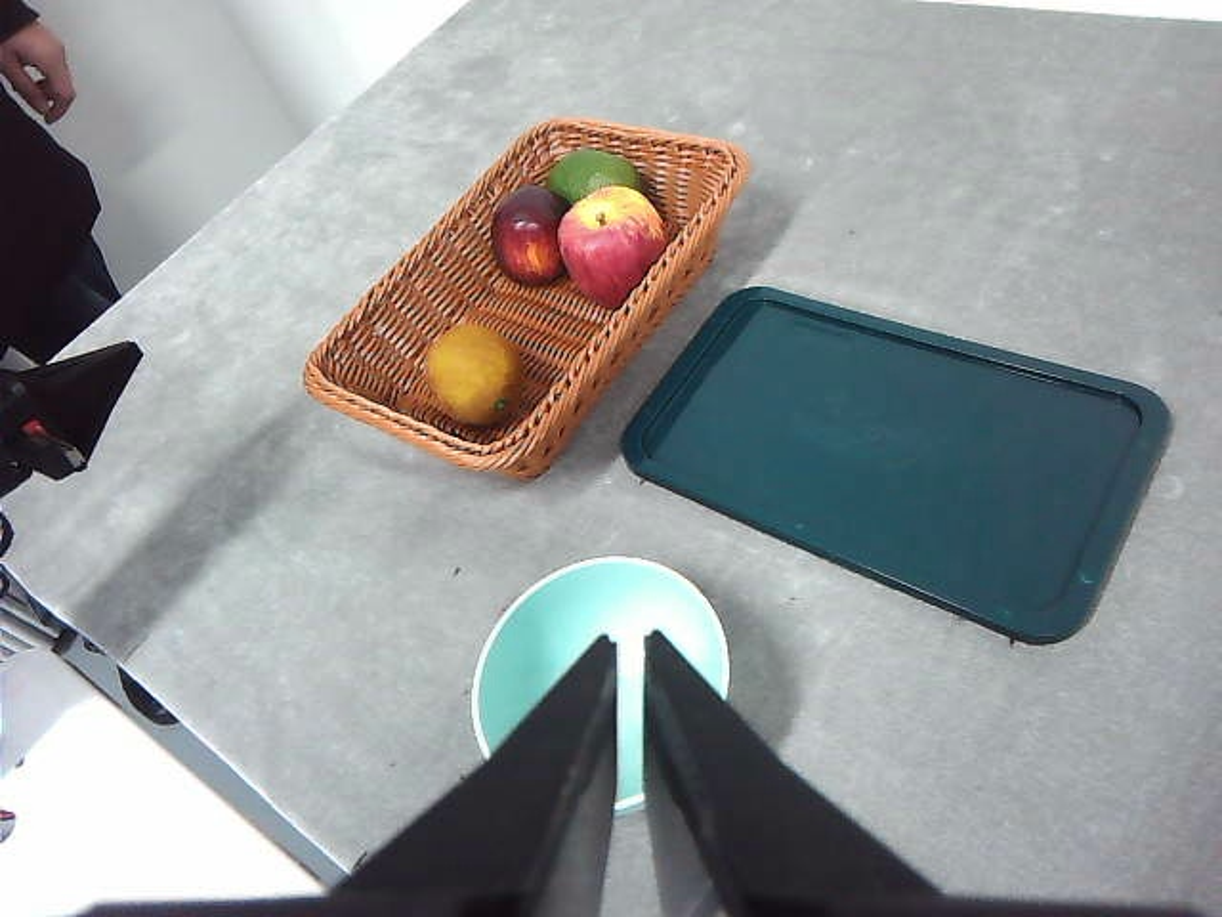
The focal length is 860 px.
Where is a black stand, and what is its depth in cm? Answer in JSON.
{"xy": [56, 411], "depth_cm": 46.4}
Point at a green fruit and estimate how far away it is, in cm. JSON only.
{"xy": [590, 170], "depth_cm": 60.9}
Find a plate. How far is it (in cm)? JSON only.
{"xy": [898, 449], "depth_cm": 48.1}
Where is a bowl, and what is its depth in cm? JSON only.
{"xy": [545, 660], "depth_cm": 42.9}
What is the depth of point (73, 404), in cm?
47.0
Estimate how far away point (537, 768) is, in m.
0.084
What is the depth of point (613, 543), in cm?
49.6
